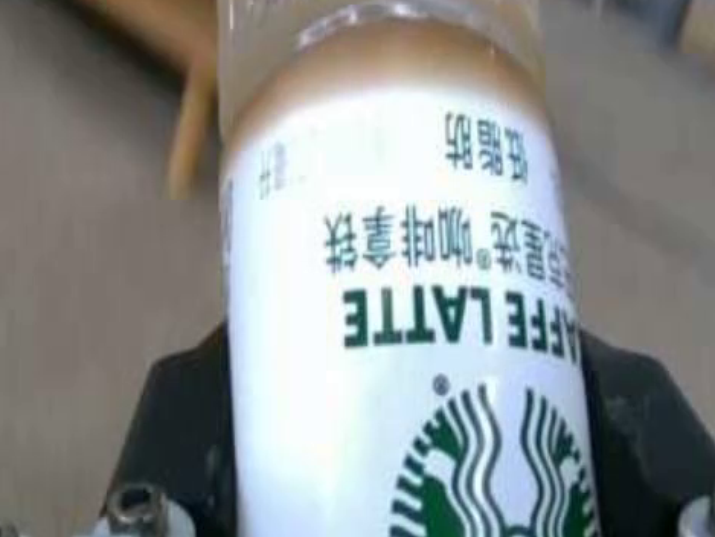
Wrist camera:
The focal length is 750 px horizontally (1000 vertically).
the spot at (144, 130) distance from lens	115 cm
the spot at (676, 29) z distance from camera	332 cm
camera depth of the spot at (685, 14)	331 cm
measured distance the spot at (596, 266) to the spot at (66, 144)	93 cm
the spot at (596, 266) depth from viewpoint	140 cm
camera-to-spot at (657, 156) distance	209 cm
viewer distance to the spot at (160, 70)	134 cm
